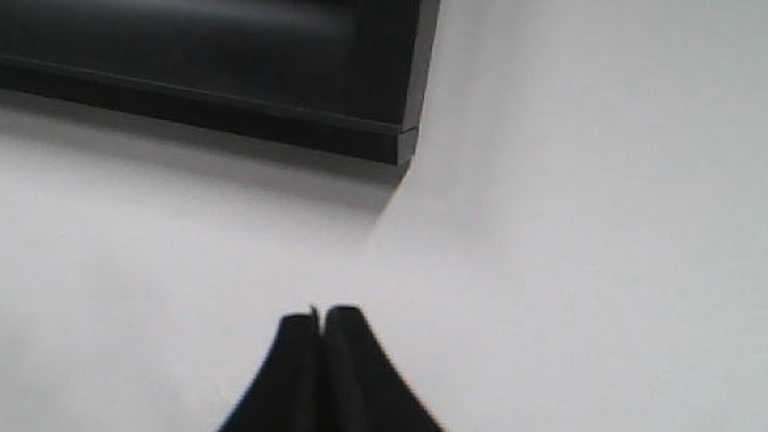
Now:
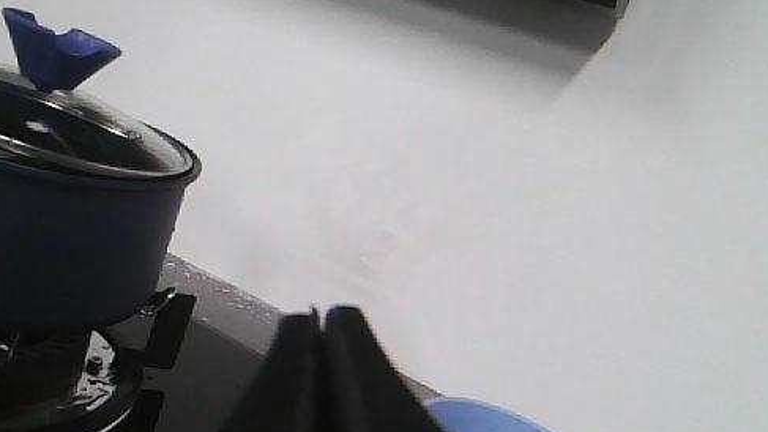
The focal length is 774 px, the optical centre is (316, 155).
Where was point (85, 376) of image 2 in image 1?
out of view
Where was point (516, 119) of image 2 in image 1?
[333, 264]
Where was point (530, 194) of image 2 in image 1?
hidden
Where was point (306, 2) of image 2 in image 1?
[91, 164]
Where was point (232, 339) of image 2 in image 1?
out of view
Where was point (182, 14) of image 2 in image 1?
out of view
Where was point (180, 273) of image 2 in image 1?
out of view
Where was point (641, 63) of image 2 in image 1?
[444, 194]
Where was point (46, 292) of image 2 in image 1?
out of view
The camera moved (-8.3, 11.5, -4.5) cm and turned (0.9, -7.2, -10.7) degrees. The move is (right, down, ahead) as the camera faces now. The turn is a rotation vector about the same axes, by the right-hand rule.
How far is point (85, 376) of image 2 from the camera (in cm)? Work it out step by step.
Same point in image 1: out of view, so can't triangulate
Depth by eye ≈ 42.1 cm
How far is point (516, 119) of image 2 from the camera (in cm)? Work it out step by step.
Same point in image 1: (333, 264)
Lens distortion: small
Without the rotation = (333, 264) rotated by (-0.9, 7.2, 10.7) degrees = (409, 288)
Shift in y = 288 - 119 = 169 px
Pixels from centre = 288 - 155 = 133 px
Depth = (focal length * move down - pixels from centre * move ahead) / shift = (774 * 11.5 - 133 * (-4.5)) / 169 = (8901 - (-598.5)) / 169 = 9499.5 / 169 = 56.2 cm
